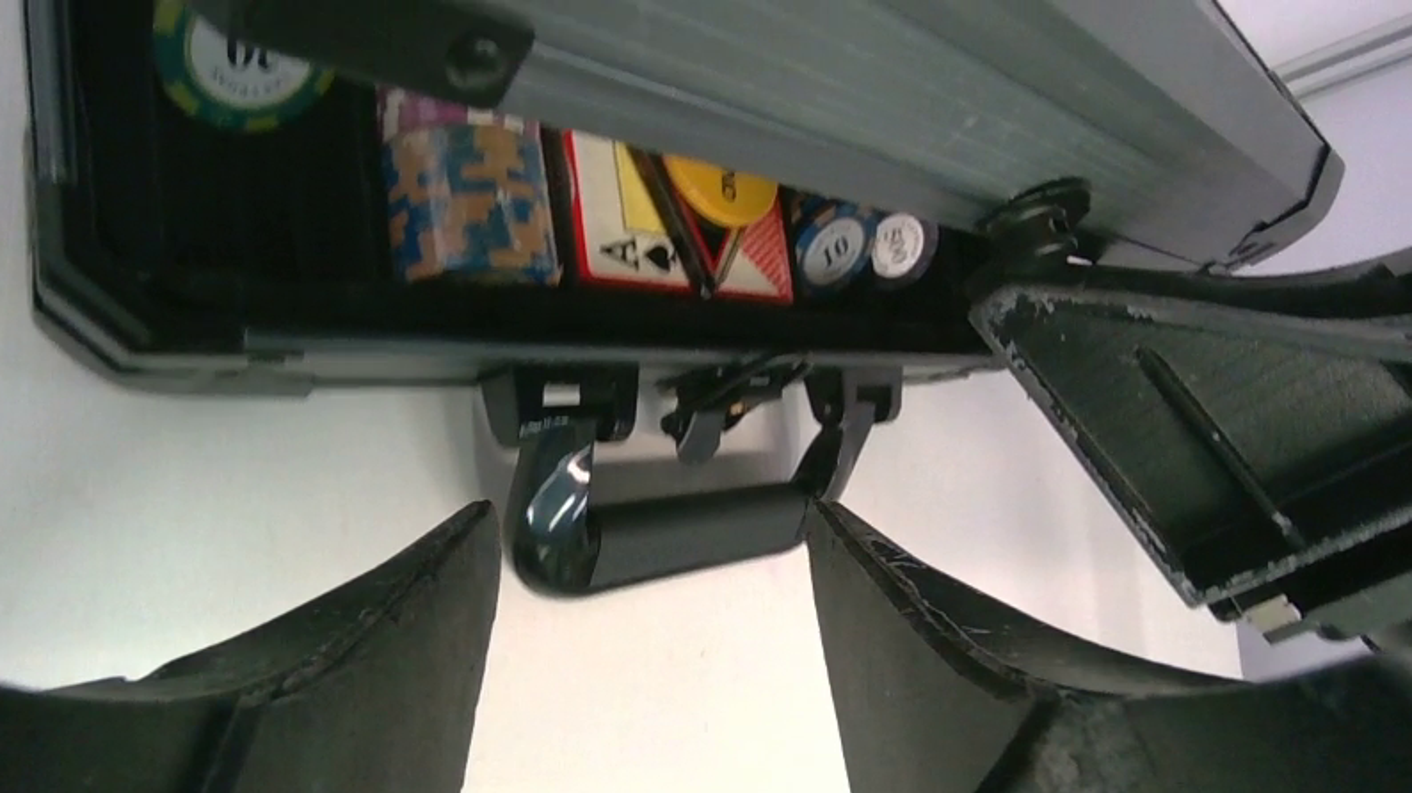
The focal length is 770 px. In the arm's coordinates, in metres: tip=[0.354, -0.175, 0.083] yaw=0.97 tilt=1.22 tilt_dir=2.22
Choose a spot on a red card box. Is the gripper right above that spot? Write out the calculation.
Red card box: at (762, 258)
Where the gripper would land: (469, 542)
Offset right in the picture ≈ 0.074 m
Offset up in the picture ≈ 0.090 m
Picture right, in the arm's axes = (cos(yaw), sin(yaw)) = (cos(0.97), sin(0.97)) = (0.565, 0.825)
Picture up, in the arm's axes = (-sin(yaw), cos(yaw)) = (-0.825, 0.565)
Move = offset right × picture right + offset up × picture up = 0.074 × (0.565, 0.825) + 0.090 × (-0.825, 0.565) = (-0.032, 0.112) m
New position = tip + move = (0.354, -0.175) + (-0.032, 0.112) = (0.322, -0.063) m
Length of the move = √((-0.032)² + 0.112²) = 0.116 m
Lined up (within 0.02 m)? 0.116 ≥ 0.02, so no
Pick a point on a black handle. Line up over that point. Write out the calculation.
Black handle: at (669, 534)
Where the gripper would land: (469, 542)
Offset right in the picture ≈ 0.056 m
Offset up in the picture ≈ 0.003 m
Picture right, in the arm's axes = (cos(yaw), sin(yaw)) = (cos(0.97), sin(0.97)) = (0.565, 0.825)
Picture up, in the arm's axes = (-sin(yaw), cos(yaw)) = (-0.825, 0.565)
Move = offset right × picture right + offset up × picture up = 0.056 × (0.565, 0.825) + 0.003 × (-0.825, 0.565) = (0.029, 0.048) m
New position = tip + move = (0.354, -0.175) + (0.029, 0.048) = (0.383, -0.127) m
Length of the move = √(0.029² + 0.048²) = 0.056 m
Lined up before moving (within 0.02 m)? 0.056 ≥ 0.02, so no
